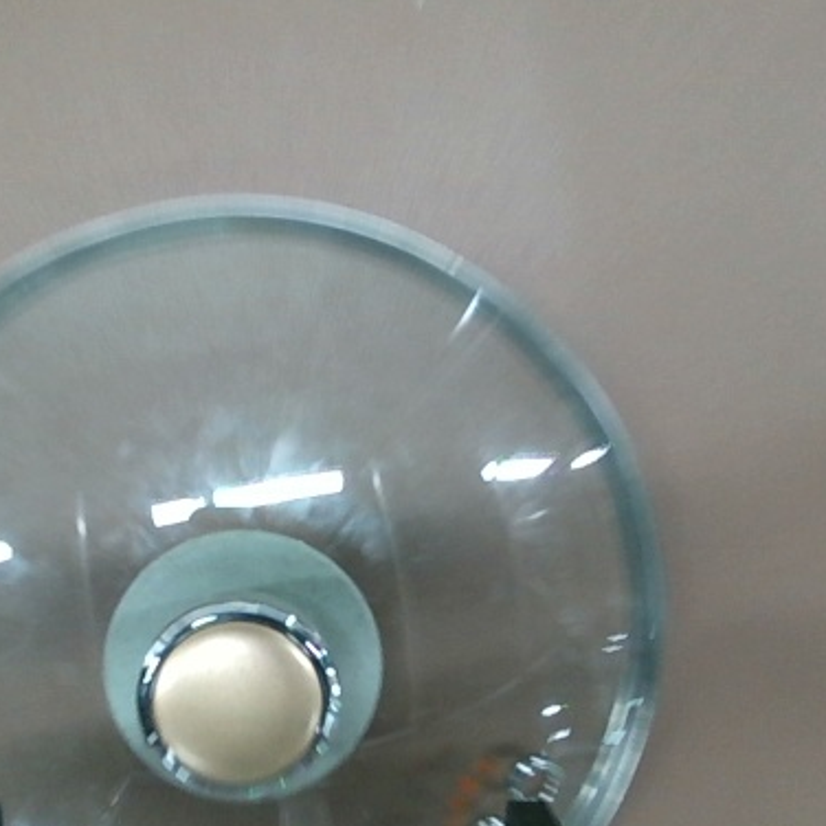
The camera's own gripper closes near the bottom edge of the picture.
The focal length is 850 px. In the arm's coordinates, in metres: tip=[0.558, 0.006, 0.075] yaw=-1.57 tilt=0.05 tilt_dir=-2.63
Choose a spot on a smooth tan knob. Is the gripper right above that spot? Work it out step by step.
Smooth tan knob: pixel (238, 693)
Spot straight below the gripper: (261, 765)
Gap right in the picture ≈ -0.004 m
Gap up in the picture ≈ 0.016 m
Picture right, in the arm's axes = (cos(yaw), sin(yaw)) = (cos(-1.57), sin(-1.57)) = (0.001, -1.000)
Picture up, in the arm's axes = (-sin(yaw), cos(yaw)) = (1.000, 0.001)
Move = gap right · picture right + gap up · picture up = -0.004 · (0.001, -1.000) + 0.016 · (1.000, 0.001) = (0.016, 0.004) m
Goal = tip + move = (0.558, 0.006) + (0.016, 0.004) = (0.574, 0.010) m
Distance to move = √(0.016² + 0.004²) = 0.016 m
Lined up (within 0.02 m)? 0.016 < 0.02, so yes
